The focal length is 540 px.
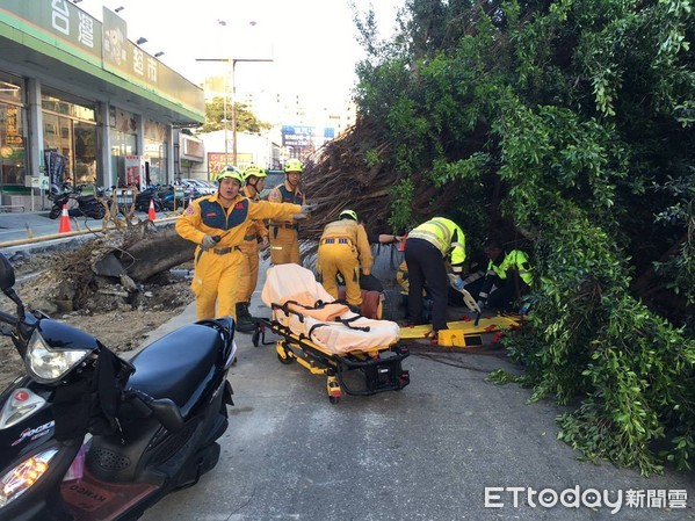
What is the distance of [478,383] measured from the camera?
15.5 feet

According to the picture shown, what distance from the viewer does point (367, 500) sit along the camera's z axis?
2.96 metres

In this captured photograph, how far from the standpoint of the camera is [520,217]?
13.8ft

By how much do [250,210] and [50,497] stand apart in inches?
148

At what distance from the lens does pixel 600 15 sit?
14.9 ft

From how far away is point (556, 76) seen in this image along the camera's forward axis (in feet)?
15.6

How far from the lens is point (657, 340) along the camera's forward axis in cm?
319

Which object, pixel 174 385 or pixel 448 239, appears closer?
pixel 174 385

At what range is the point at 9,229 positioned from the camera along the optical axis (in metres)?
13.2

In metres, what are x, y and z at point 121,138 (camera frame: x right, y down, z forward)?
(-10.68, -5.75, 25.53)

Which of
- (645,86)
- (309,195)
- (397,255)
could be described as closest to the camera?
(645,86)

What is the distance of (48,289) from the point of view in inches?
279

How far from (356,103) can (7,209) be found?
14.7 m

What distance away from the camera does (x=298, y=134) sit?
66.8 meters

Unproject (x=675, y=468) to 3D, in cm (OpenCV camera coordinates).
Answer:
(190, 120, 312)

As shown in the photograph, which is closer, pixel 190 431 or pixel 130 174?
pixel 190 431

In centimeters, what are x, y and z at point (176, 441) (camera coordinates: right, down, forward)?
(-86, 92, 274)

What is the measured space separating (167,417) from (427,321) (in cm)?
444

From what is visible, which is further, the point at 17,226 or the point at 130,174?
the point at 130,174

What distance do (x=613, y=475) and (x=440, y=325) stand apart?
2.62m

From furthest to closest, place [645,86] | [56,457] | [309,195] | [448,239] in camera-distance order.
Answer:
1. [309,195]
2. [448,239]
3. [645,86]
4. [56,457]

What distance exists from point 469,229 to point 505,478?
464cm

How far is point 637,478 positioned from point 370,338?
1.90 meters
